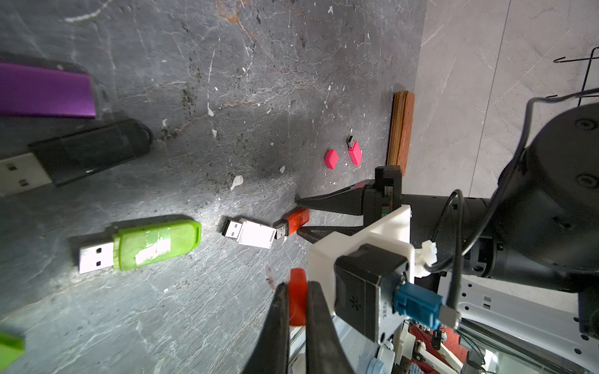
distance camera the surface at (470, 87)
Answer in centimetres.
59.5 centimetres
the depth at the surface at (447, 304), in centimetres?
9.3 centimetres
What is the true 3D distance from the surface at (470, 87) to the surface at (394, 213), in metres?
0.675 metres
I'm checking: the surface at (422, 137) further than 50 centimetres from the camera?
yes
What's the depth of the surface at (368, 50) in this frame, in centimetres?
31.5 centimetres
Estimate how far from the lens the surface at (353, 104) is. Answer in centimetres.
30.3 centimetres
